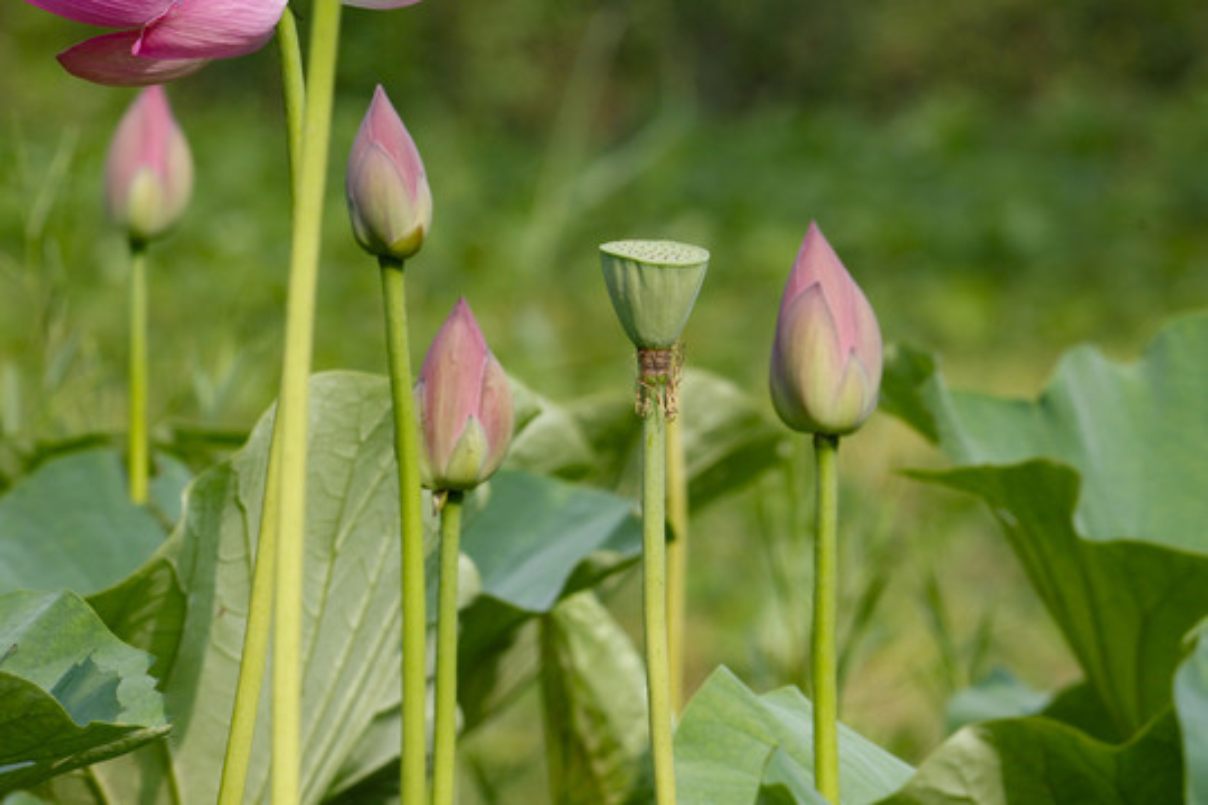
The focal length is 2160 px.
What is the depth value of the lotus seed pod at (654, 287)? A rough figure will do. The depth is 113 centimeters.
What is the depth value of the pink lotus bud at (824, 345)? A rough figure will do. The depth is 123 centimeters.
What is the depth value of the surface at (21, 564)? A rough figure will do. The depth is 168 centimeters.
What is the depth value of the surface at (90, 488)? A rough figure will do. The depth is 177 centimeters.
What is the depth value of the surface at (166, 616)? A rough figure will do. The depth is 145 centimeters.
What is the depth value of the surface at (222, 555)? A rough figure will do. The depth is 145 centimeters.
